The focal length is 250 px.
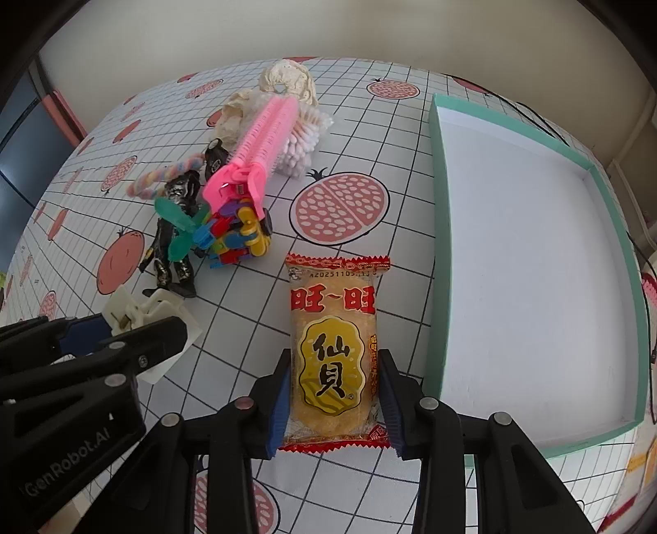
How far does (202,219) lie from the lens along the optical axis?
129 millimetres

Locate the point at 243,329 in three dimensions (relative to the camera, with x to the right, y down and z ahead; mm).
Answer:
(-52, 23, 139)

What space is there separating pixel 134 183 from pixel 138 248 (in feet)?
0.193

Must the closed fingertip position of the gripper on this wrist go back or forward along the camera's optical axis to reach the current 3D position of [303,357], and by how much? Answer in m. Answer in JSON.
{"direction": "back", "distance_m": 0.027}

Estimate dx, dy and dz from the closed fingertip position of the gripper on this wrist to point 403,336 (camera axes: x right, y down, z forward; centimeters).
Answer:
(3.7, -1.1, 0.3)

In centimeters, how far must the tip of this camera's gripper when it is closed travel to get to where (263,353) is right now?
4.0

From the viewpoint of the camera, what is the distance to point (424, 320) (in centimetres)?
13.5

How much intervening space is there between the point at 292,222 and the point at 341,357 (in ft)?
0.328

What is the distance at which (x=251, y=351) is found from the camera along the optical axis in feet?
0.439

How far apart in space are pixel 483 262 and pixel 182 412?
21.0cm

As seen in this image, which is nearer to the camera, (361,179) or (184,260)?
(184,260)

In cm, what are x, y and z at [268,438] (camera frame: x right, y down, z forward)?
(-2.0, 4.5, 6.6)

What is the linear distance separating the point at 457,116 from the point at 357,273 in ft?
0.709

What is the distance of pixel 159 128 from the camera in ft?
0.829

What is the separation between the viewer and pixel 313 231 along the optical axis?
160 millimetres

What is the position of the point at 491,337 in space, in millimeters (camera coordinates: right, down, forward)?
(92, 28, 125)

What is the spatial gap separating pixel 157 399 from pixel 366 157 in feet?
0.771

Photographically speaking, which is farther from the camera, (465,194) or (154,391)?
(465,194)

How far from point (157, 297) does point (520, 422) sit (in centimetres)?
21.7

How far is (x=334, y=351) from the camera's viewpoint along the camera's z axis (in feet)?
0.336

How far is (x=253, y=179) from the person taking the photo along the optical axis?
11.1cm

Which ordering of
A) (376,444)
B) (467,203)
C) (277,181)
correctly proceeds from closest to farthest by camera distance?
(376,444) < (467,203) < (277,181)

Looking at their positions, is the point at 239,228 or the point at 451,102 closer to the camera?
the point at 239,228

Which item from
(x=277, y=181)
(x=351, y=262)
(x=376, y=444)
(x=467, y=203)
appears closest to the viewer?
(x=376, y=444)

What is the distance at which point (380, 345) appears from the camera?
131 millimetres

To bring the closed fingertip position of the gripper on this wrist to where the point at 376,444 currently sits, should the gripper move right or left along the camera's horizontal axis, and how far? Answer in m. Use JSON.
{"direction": "right", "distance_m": 0.017}

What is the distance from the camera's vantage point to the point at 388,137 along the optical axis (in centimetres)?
19.3
